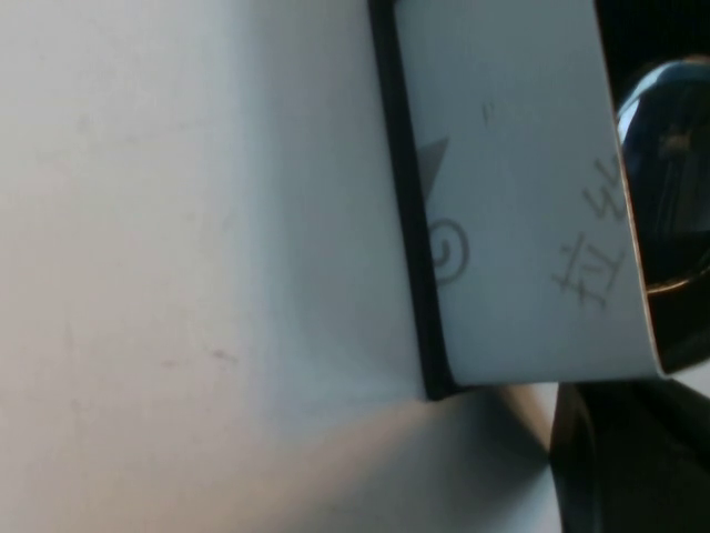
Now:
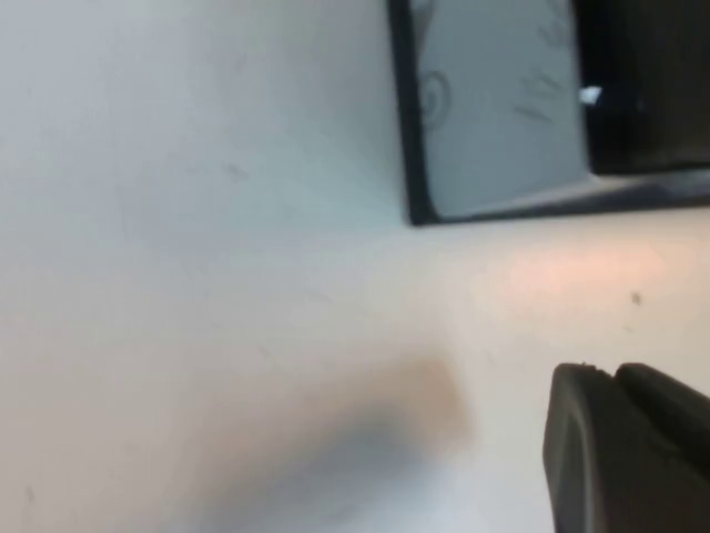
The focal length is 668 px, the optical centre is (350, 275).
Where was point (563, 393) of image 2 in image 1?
on the gripper
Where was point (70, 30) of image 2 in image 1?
[21, 150]
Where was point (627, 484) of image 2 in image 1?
on the gripper
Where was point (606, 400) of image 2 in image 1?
on the gripper
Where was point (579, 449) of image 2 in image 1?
on the gripper
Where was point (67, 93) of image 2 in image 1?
[15, 227]
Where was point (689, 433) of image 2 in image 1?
on the gripper
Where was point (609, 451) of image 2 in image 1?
on the gripper
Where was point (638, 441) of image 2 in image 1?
on the gripper
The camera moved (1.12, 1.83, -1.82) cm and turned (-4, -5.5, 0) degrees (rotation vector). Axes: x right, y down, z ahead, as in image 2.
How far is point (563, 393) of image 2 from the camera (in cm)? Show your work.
Same point in image 1: it moves with the camera, so can't triangulate
Estimated depth ≈ 10.3 cm
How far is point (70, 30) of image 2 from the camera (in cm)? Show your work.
Same point in image 1: (21, 150)
Lens distortion: small
Without the rotation = (21, 150) rotated by (4, 5.5, 0) degrees = (93, 107)
Parallax in y = 107 - 30 = 77 px
Pixels from centre = 107 - 275 = -168 px
Depth = (focal length * move down - pixels from centre * move ahead) / parallax = (668 * 1.83 - (-168) * (-1.82)) / 77 = (1222.44 - 305.76) / 77 = 916.68 / 77 = 11.9 cm
